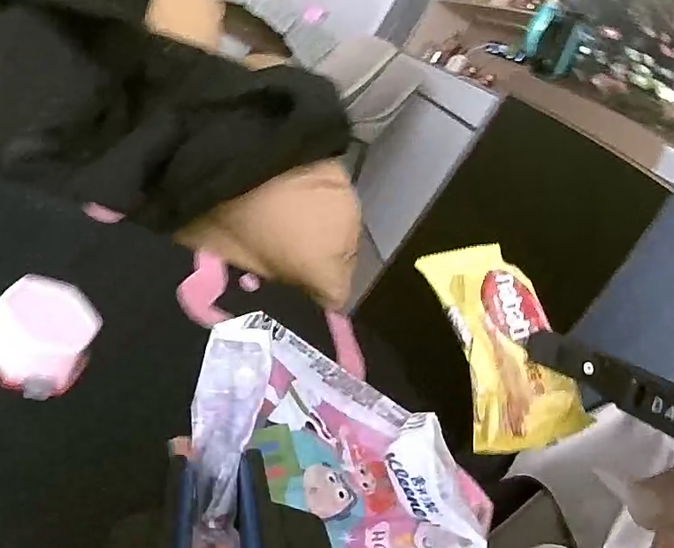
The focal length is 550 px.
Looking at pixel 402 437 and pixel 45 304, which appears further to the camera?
pixel 45 304

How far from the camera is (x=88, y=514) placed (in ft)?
0.750

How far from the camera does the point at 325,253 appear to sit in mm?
603

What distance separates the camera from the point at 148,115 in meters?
0.622

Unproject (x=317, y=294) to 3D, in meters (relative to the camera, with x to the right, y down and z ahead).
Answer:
(-0.021, 0.022, 0.606)

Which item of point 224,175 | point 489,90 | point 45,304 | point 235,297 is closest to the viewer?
point 45,304

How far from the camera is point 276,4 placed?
2365 mm

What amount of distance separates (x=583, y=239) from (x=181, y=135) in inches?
19.85

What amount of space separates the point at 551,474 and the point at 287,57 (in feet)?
6.927

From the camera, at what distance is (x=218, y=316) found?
1.493 ft

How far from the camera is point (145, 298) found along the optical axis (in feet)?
1.333

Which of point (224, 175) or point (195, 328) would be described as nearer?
point (195, 328)

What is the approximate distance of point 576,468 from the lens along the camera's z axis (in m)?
0.658

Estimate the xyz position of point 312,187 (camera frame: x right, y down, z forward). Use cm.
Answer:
(-2.6, -9.9, 61.7)

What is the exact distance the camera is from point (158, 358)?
36.1 centimetres

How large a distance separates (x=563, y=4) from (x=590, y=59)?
0.165 metres

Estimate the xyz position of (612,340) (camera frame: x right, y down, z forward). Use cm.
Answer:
(34.4, 6.8, 60.6)

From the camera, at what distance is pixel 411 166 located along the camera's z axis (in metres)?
2.782

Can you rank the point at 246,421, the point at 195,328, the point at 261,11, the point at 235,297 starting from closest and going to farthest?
the point at 246,421
the point at 195,328
the point at 235,297
the point at 261,11

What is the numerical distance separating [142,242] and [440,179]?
87.39 inches

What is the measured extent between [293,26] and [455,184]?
1621 millimetres

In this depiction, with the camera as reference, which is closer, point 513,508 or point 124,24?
point 124,24

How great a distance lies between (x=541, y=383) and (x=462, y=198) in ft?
2.228
